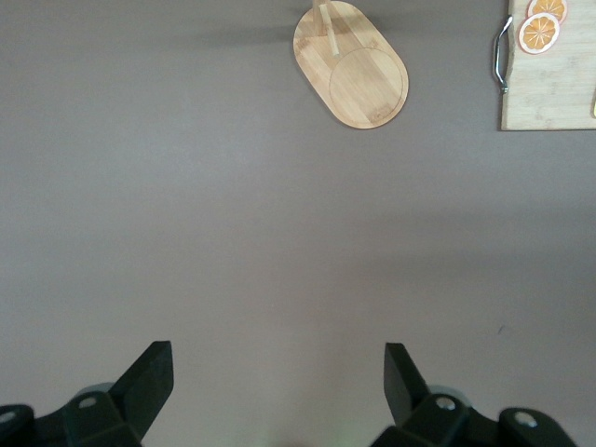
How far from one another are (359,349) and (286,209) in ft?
0.965

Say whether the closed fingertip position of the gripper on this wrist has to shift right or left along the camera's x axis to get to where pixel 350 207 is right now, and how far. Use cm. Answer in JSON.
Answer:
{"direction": "right", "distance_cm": 9.7}

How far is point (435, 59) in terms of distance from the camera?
1.939 feet

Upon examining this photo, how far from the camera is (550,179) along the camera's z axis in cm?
61.0

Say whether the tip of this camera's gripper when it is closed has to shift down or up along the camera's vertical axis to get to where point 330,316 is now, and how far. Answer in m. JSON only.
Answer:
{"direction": "down", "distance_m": 0.100}

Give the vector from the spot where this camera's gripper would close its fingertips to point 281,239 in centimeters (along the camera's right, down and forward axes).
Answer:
(-2.4, -4.0, 48.2)

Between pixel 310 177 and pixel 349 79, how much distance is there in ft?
0.568

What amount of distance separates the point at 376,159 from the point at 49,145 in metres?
0.581

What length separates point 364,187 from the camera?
2.055 ft

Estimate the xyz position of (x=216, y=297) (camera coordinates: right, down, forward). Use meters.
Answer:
(-0.156, 0.130, 0.668)

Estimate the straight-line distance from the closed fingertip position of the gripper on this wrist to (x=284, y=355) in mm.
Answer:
544

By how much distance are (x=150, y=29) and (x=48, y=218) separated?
1.265 feet

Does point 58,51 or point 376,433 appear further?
point 376,433

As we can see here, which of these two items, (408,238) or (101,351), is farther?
(101,351)

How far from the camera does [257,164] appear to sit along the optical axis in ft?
2.063

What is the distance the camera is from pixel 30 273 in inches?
26.66

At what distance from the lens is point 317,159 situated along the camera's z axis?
2.045ft

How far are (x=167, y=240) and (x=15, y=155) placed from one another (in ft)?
1.027

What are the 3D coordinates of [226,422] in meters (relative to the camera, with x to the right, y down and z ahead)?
(-0.146, 0.383, 0.704)

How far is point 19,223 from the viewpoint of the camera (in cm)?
66.4

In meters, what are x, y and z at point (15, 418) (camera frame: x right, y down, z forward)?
(-0.076, 0.051, 0.096)

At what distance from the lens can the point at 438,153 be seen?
24.11 inches

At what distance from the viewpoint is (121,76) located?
618 millimetres

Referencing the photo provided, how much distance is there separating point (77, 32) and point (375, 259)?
64.6 cm
